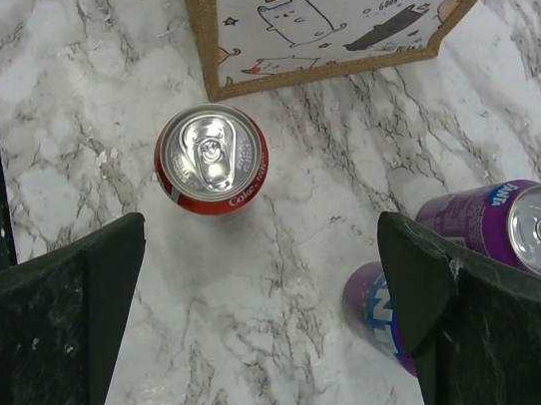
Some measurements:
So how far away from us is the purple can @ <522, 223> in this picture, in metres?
0.23 meters

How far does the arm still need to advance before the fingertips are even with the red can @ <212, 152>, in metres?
0.06 meters

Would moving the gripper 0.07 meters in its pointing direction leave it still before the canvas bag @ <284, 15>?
yes

